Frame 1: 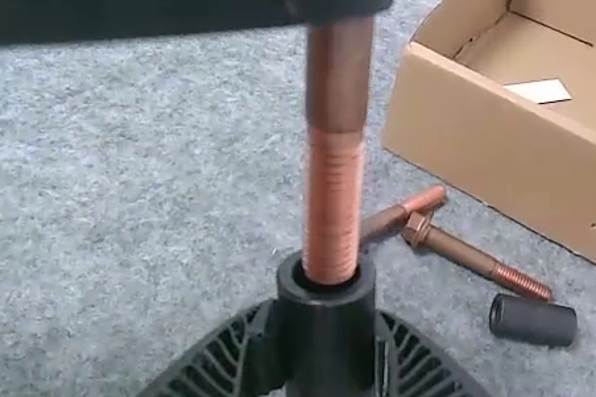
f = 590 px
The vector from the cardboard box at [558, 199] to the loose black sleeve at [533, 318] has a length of 6.4 centimetres.
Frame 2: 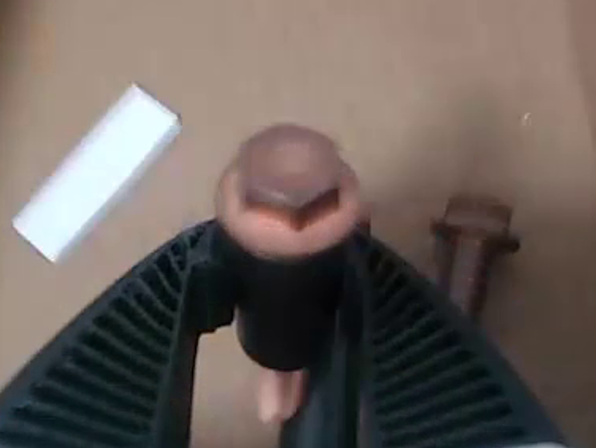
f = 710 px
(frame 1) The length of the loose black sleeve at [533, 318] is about 3.8 centimetres.
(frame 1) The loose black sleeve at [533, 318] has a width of 2.0 centimetres.
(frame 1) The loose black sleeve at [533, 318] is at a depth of 26.1 centimetres.
